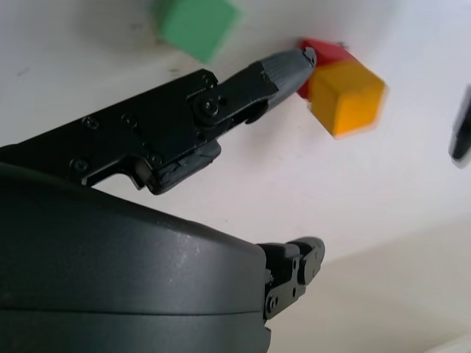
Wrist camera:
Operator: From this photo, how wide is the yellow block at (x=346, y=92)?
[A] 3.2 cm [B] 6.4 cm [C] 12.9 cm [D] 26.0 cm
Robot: B
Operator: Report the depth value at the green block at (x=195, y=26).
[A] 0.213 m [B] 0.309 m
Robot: A
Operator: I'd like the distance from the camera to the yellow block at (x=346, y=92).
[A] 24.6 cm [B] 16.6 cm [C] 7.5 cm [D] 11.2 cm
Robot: A
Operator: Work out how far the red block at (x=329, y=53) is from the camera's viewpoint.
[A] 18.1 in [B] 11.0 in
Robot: B
